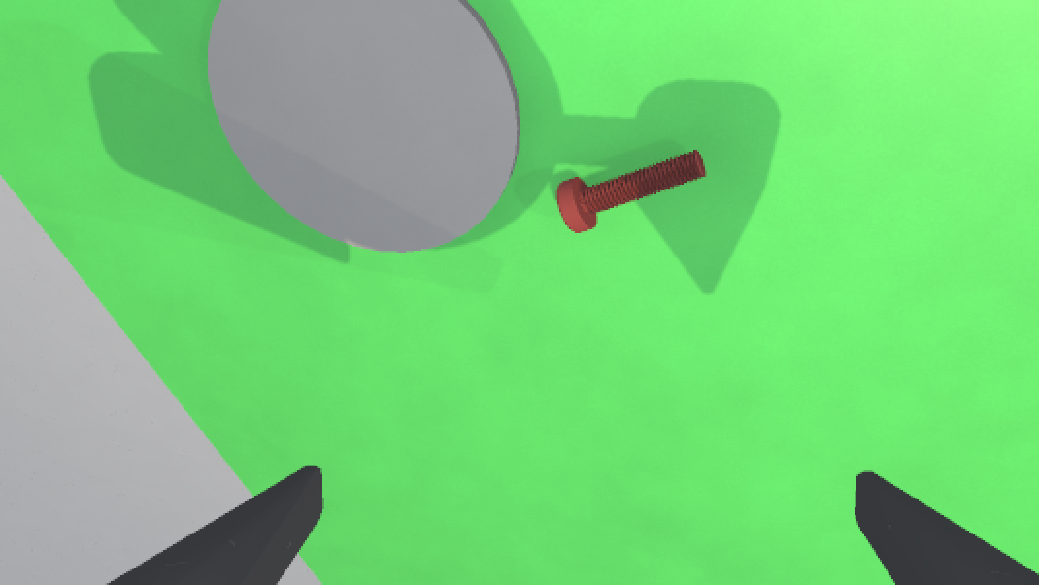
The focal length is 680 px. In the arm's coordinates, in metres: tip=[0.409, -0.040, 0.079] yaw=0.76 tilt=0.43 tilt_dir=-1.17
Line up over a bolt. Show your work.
Bolt: at (628, 187)
Where the gripper would land: (636, 251)
Error right in the image ≈ -0.003 m
Error up in the image ≈ 0.026 m
Image right, in the arm's axes = (cos(yaw), sin(yaw)) = (cos(0.76), sin(0.76)) = (0.725, 0.689)
Image up, in the arm's axes = (-sin(yaw), cos(yaw)) = (-0.689, 0.725)
Move = error right × image right + error up × image up = -0.003 × (0.725, 0.689) + 0.026 × (-0.689, 0.725) = (-0.020, 0.017) m
New position = tip + move = (0.409, -0.040) + (-0.020, 0.017) = (0.389, -0.023) m
Length of the move = √((-0.020)² + 0.017²) = 0.026 m
Already lined up (within 0.02 m)? 0.026 ≥ 0.02, so no
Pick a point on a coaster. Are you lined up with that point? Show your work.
Coaster: at (364, 94)
Where the gripper would land: (636, 251)
Error right in the image ≈ -0.078 m
Error up in the image ≈ 0.045 m
Image right, in the arm's axes = (cos(yaw), sin(yaw)) = (cos(0.76), sin(0.76)) = (0.725, 0.689)
Image up, in the arm's axes = (-sin(yaw), cos(yaw)) = (-0.689, 0.725)
Move = error right × image right + error up × image up = -0.078 × (0.725, 0.689) + 0.045 × (-0.689, 0.725) = (-0.088, -0.021) m
New position = tip + move = (0.409, -0.040) + (-0.088, -0.021) = (0.321, -0.061) m
Length of the move = √((-0.088)² + (-0.021)²) = 0.090 m
Lined up (within 0.02 m)? 0.090 ≥ 0.02, so no
